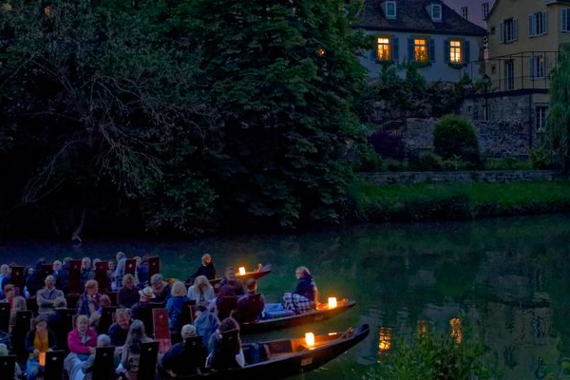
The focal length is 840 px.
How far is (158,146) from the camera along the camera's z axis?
79.1ft

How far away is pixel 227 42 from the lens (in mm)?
26384

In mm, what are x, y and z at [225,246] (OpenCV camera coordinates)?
(-1764, 1673, 25047)

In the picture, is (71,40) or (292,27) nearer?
(71,40)

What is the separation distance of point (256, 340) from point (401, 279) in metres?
6.83

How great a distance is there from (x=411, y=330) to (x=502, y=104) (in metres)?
30.7

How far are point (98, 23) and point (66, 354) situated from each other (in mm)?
15070

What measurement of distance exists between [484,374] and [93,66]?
17.8 m

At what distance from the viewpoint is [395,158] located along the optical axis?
120 feet

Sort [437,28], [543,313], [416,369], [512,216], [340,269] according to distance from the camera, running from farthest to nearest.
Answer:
[437,28] > [512,216] > [340,269] > [543,313] > [416,369]

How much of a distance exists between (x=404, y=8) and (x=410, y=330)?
3517 cm

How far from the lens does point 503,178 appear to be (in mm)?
34846

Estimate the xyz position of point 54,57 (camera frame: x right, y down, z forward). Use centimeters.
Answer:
(-625, -360, 2266)

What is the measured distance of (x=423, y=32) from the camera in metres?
46.7

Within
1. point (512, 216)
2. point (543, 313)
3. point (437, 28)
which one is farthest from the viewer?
point (437, 28)

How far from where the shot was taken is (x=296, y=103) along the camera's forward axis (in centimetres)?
2650

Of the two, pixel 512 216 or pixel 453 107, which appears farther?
pixel 453 107

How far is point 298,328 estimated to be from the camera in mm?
14377

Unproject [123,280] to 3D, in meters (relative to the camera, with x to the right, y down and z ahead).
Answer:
(-2.75, 1.53, 14.33)

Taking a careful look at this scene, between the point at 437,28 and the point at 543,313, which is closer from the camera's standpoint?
the point at 543,313

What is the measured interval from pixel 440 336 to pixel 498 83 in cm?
4306

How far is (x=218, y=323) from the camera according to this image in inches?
466

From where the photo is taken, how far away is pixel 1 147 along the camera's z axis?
23.1 m
